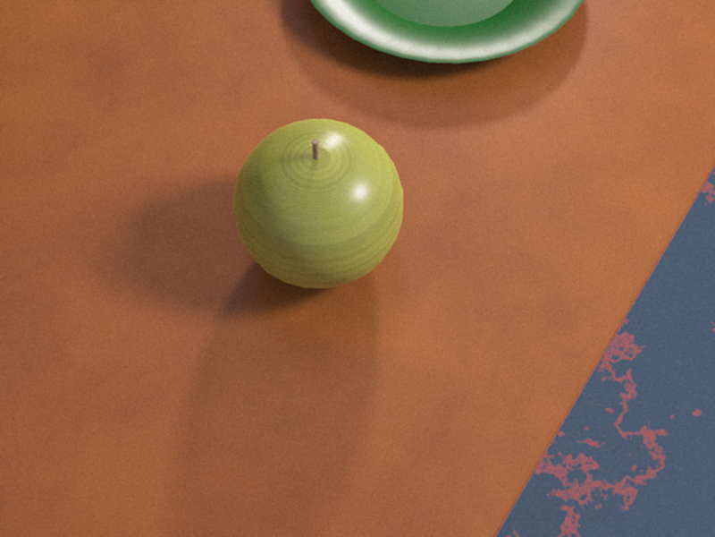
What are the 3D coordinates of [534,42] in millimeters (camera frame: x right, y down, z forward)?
(84, -108, 488)

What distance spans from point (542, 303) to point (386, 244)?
0.249 ft

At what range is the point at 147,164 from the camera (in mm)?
469

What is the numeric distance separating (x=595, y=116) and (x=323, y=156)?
0.16 metres

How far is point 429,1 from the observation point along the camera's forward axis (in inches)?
20.31

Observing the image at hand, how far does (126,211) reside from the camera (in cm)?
45.6

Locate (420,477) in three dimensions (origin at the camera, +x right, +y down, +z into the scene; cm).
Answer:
(2.4, 8.1, 39.4)

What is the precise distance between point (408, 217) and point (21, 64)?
20.7 cm

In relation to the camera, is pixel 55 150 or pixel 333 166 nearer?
pixel 333 166

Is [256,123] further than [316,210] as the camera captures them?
Yes

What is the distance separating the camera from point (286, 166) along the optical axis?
39.1cm

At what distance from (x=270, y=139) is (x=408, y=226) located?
8.1 cm

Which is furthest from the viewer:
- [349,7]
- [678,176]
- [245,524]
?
[349,7]

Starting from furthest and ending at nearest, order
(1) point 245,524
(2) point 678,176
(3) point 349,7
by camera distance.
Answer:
(3) point 349,7
(2) point 678,176
(1) point 245,524

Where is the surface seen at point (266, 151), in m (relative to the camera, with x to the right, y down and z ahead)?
(-0.036, -0.046, 0.400)

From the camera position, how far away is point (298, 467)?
396mm

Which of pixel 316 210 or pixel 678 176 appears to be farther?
pixel 678 176

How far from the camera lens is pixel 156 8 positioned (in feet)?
1.70

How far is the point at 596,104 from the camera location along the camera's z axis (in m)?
0.49

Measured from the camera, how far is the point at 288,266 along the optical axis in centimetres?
39.9

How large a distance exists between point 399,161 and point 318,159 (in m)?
0.09

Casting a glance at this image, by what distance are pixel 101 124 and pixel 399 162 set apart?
0.14m

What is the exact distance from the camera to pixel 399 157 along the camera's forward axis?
47.1cm
